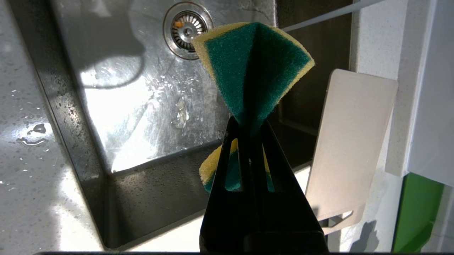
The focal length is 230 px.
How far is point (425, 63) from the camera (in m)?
0.498
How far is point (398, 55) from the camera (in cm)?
51.5
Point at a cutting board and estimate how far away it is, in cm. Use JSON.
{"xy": [349, 141], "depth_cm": 49.9}
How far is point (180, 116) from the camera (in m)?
0.527
